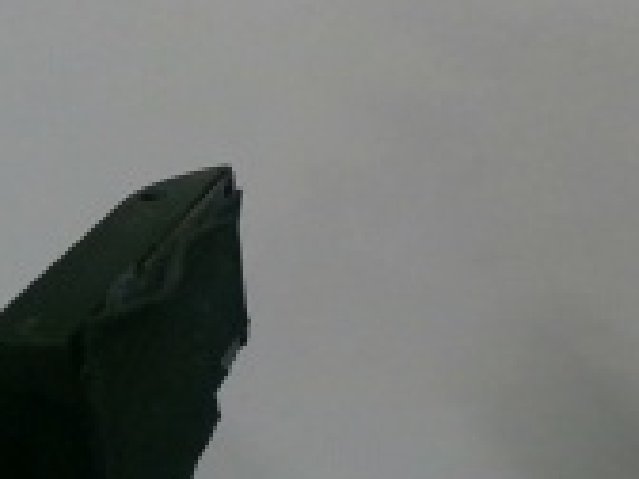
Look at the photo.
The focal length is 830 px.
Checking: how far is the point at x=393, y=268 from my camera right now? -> 0.156 m
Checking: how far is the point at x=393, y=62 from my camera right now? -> 0.177 m
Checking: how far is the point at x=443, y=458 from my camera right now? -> 0.139 m
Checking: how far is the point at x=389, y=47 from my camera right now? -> 0.179 m
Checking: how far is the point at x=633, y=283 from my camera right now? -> 0.146 m
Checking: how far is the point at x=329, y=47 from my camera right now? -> 0.182 m
